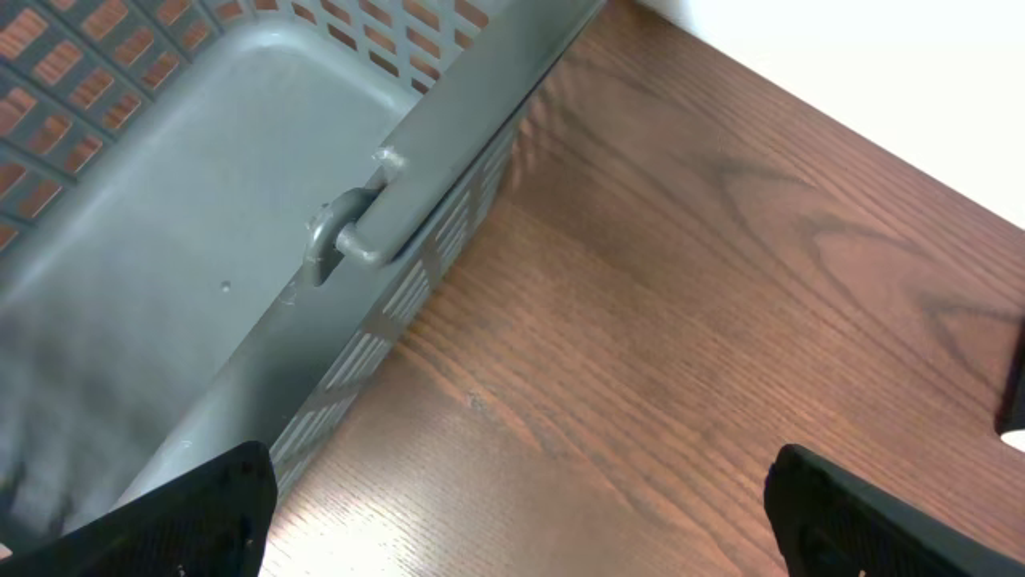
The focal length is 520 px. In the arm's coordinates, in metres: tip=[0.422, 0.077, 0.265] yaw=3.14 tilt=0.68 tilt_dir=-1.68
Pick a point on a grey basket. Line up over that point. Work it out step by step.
Grey basket: at (253, 145)
Where the gripper would land: (480, 424)
Error right in the picture ~ -0.173 m
Error up in the picture ~ 0.200 m
Picture right, in the arm's axes = (cos(yaw), sin(yaw)) = (cos(3.14), sin(3.14)) = (-1.000, 0.002)
Picture up, in the arm's axes = (-sin(yaw), cos(yaw)) = (-0.002, -1.000)
Move = error right * picture right + error up * picture up = -0.173 * (-1.000, 0.002) + 0.200 * (-0.002, -1.000) = (0.173, -0.200) m
Goal = tip + move = (0.422, 0.077) + (0.173, -0.200) = (0.595, -0.123) m
Length of the move = sqrt(0.173**2 + (-0.200)**2) = 0.264 m
Lined up before the move (within 0.02 m)? 0.264 >= 0.02, so no
